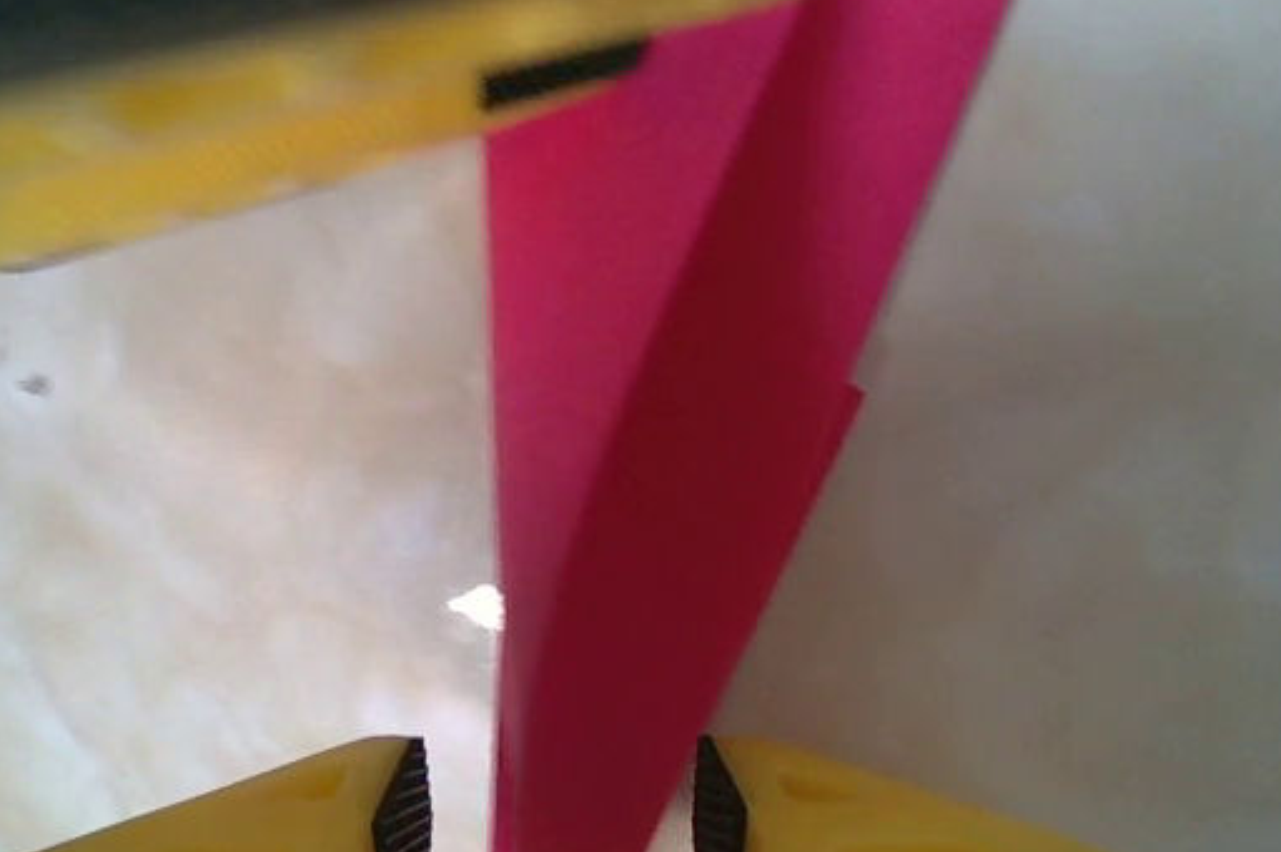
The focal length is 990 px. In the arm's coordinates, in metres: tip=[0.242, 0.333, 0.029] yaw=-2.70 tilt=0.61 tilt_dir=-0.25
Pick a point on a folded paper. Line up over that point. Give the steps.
Folded paper: at (658, 527)
Spot straight below the gripper: (634, 723)
Offset right in the picture ≈ 0.003 m
Offset up in the picture ≈ 0.022 m
Picture right, in the arm's axes = (cos(yaw), sin(yaw)) = (cos(-2.70), sin(-2.70)) = (-0.904, -0.427)
Picture up, in the arm's axes = (-sin(yaw), cos(yaw)) = (0.427, -0.904)
Move = offset right × picture right + offset up × picture up = 0.003 × (-0.904, -0.427) + 0.022 × (0.427, -0.904) = (0.007, -0.021) m
Target = tip + move = (0.242, 0.333) + (0.007, -0.021) = (0.249, 0.312) m
Distance to move = √(0.007² + (-0.021)²) = 0.022 m
Lined up before the move (within 0.02 m)? 0.022 ≥ 0.02, so no
